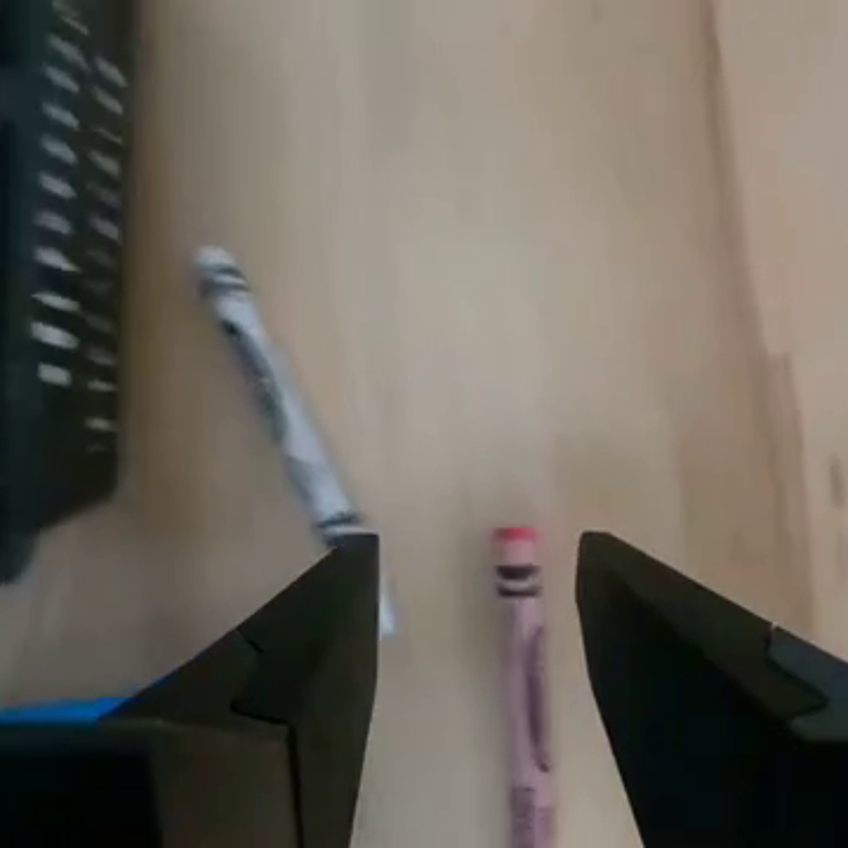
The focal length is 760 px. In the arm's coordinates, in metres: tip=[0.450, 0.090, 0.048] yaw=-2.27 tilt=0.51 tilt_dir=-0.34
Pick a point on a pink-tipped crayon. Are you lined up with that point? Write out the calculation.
Pink-tipped crayon: at (521, 578)
Going straight down, the gripper lands at: (509, 548)
Error right in the image ≈ 0.002 m
Error up in the image ≈ -0.006 m
Image right, in the arm's axes = (cos(yaw), sin(yaw)) = (cos(-2.27), sin(-2.27)) = (-0.644, -0.765)
Image up, in the arm's axes = (-sin(yaw), cos(yaw)) = (0.765, -0.644)
Move = error right · image right + error up · image up = 0.002 · (-0.644, -0.765) + (-0.006) · (0.765, -0.644) = (-0.006, 0.002) m
Goal = tip + move = (0.450, 0.090) + (-0.006, 0.002) = (0.444, 0.092) m
Length of the move = √((-0.006)² + 0.002²) = 0.006 m
Lined up (within 0.02 m)? 0.006 < 0.02, so yes
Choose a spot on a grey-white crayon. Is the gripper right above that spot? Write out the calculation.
Grey-white crayon: at (222, 281)
Going straight down, the gripper lands at: (509, 548)
Error right in the image ≈ -0.062 m
Error up in the image ≈ 0.059 m
Image right, in the arm's axes = (cos(yaw), sin(yaw)) = (cos(-2.27), sin(-2.27)) = (-0.644, -0.765)
Image up, in the arm's axes = (-sin(yaw), cos(yaw)) = (0.765, -0.644)
Move = error right · image right + error up · image up = -0.062 · (-0.644, -0.765) + 0.059 · (0.765, -0.644) = (0.085, 0.009) m
Goal = tip + move = (0.450, 0.090) + (0.085, 0.009) = (0.535, 0.099) m
Length of the move = √(0.085² + 0.009²) = 0.085 m
Lined up (within 0.02 m)? 0.085 ≥ 0.02, so no
